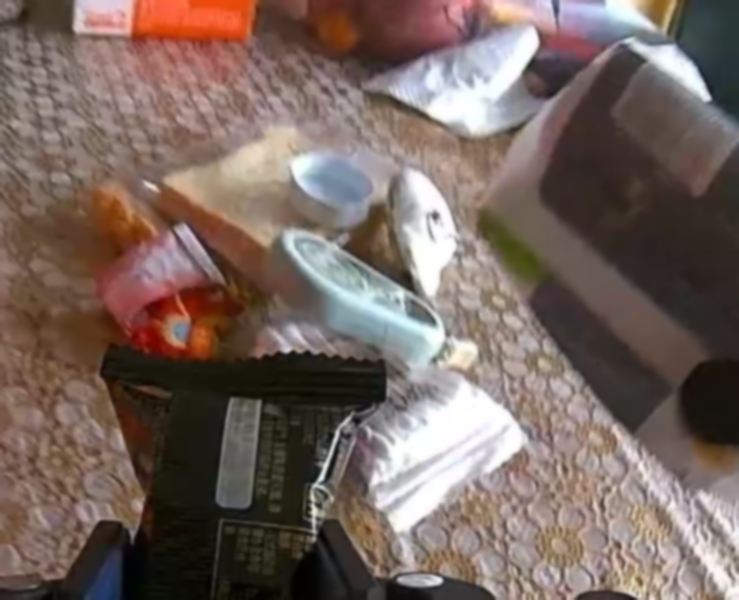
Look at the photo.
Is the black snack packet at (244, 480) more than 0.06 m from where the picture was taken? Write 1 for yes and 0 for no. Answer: 1
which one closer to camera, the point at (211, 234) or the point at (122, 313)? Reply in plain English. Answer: Of the point at (211, 234) and the point at (122, 313), the one in front from the camera's view is the point at (122, 313).
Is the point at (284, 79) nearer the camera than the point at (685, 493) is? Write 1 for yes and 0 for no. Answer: 0
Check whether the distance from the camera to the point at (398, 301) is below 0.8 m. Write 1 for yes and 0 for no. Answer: 1
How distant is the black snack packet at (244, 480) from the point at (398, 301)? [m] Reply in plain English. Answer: The segment joining the point at (398, 301) and the black snack packet at (244, 480) has a length of 0.23 m.
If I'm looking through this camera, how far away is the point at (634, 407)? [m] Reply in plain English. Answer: The depth of the point at (634, 407) is 0.21 m.
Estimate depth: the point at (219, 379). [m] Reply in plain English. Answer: The camera is separated from the point at (219, 379) by 0.15 m.
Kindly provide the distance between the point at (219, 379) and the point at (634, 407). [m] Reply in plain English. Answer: The actual distance between the point at (219, 379) and the point at (634, 407) is close to 0.11 m.
